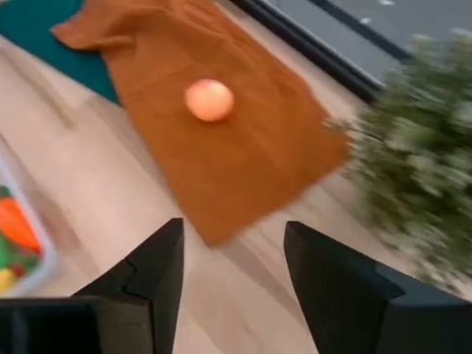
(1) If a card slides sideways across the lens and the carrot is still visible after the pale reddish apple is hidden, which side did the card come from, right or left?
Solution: right
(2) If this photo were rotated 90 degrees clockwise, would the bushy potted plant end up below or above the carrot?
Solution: below
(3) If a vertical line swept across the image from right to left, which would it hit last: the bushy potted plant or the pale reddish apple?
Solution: the pale reddish apple
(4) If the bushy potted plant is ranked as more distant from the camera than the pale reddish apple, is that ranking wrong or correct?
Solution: wrong
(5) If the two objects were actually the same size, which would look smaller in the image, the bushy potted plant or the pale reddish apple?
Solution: the pale reddish apple
